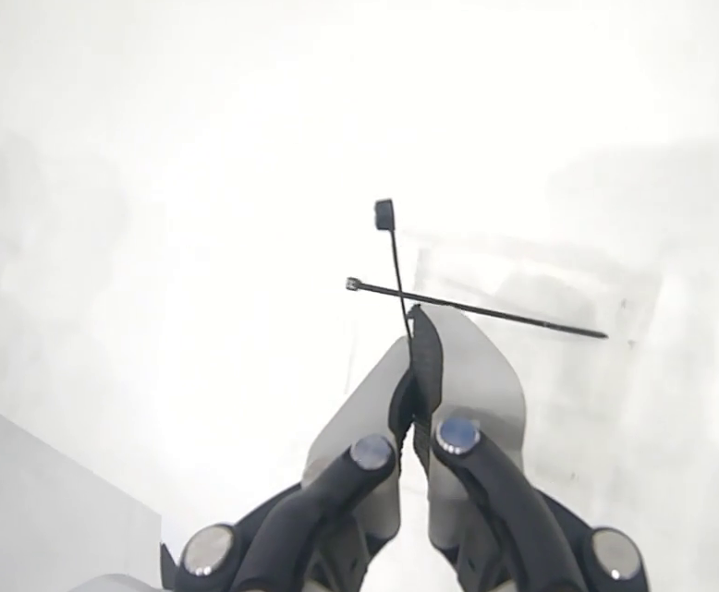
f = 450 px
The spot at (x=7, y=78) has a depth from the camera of 33 cm.
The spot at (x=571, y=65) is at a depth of 15 cm.
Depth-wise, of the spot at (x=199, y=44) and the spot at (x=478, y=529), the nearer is the spot at (x=478, y=529).
